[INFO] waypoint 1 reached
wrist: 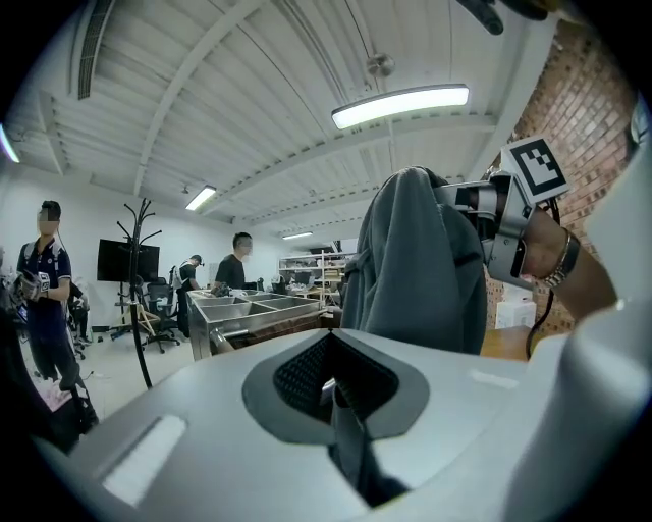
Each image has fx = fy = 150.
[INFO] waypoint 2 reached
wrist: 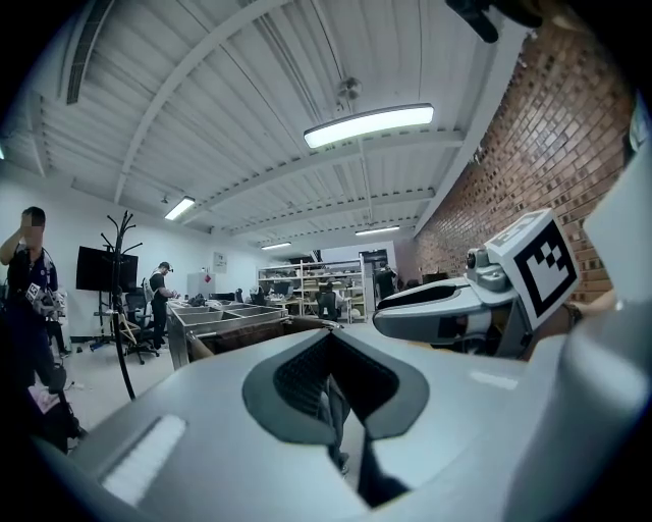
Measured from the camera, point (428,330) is 0.096 meters away.
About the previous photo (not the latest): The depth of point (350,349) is 0.080 meters.
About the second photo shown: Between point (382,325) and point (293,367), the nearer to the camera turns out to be point (293,367).
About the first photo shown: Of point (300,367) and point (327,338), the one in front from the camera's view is point (300,367).
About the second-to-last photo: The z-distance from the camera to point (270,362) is 0.060 meters.
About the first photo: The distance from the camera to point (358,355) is 0.074 meters.
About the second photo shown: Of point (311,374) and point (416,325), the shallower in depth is point (311,374).
